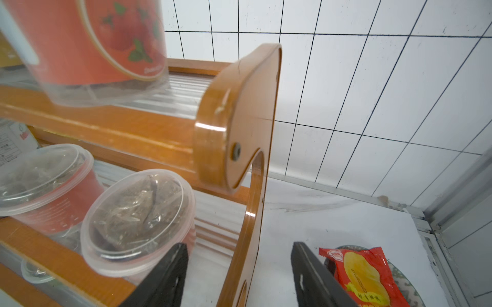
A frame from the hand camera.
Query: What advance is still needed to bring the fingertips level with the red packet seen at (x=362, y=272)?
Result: 3 inches.
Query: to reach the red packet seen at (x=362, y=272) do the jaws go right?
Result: Yes.
